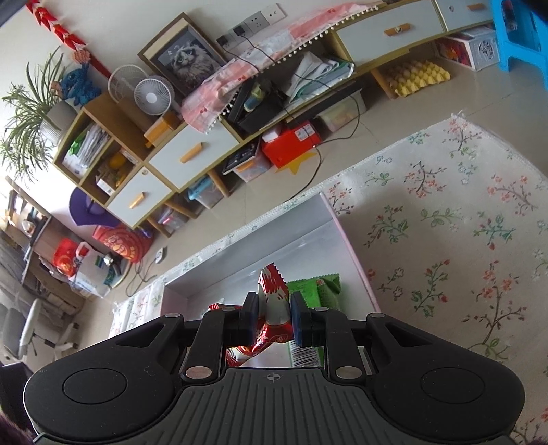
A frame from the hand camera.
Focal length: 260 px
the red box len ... 22 centimeters
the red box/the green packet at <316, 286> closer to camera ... the green packet
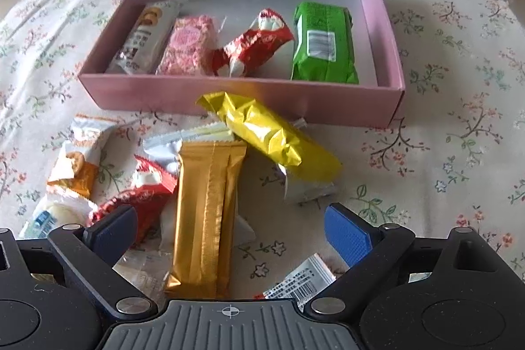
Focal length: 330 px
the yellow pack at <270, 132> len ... 9 centimeters
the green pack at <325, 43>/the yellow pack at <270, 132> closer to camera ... the yellow pack
